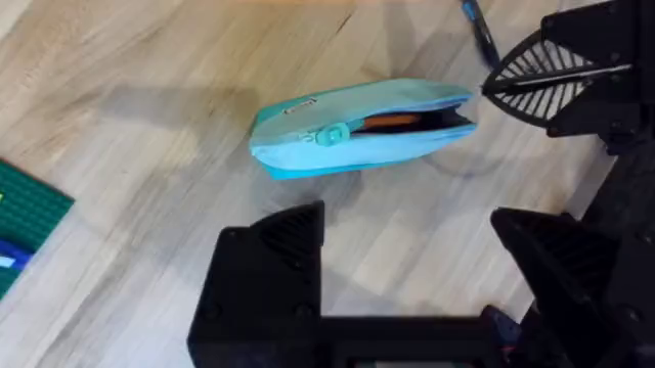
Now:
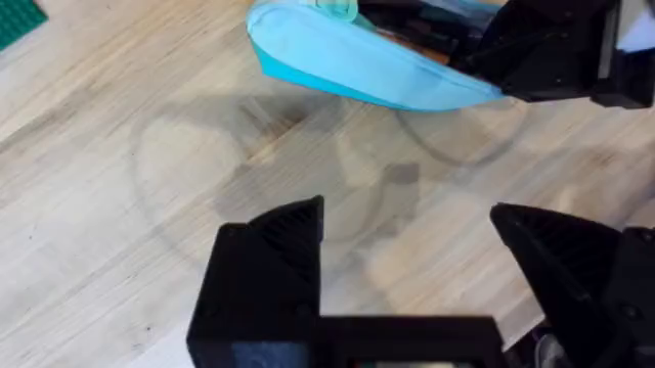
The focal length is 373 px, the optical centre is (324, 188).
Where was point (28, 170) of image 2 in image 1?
[103, 335]
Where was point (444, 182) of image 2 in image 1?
[440, 207]
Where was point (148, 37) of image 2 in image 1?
[165, 185]
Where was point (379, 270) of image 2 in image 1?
[411, 295]
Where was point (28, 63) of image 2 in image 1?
[70, 247]
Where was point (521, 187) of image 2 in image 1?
[499, 187]
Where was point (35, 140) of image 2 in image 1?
[100, 308]
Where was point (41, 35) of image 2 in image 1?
[73, 219]
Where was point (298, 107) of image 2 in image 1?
[308, 194]
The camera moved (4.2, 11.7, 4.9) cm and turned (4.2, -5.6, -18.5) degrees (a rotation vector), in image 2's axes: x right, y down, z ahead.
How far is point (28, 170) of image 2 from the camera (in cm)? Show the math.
Match in image 1: (103, 335)
Lens distortion: small
Corrected for the turn = (103, 335) rotated by (-4.2, 5.6, 18.5) degrees = (107, 287)
Parallax in y = 287 - 170 = 117 px
Pixels from centre = 287 - 188 = 99 px
Depth = (focal length × move down - pixels from centre × move ahead) / parallax = (373 × 11.7 - 99 × 4.9) / 117 = (4364.1 - 485.1) / 117 = 3879 / 117 = 33.2 cm
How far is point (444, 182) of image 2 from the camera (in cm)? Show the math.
Match in image 1: (440, 207)
Lens distortion: small
Corrected for the turn = (440, 207) rotated by (-4.2, 5.6, 18.5) degrees = (465, 279)
Parallax in y = 279 - 182 = 97 px
Pixels from centre = 279 - 188 = 91 px
Depth = (focal length × move down - pixels from centre × move ahead) / parallax = (373 × 11.7 - 91 × 4.9) / 97 = (4364.1 - 445.9) / 97 = 3918.2 / 97 = 40.4 cm
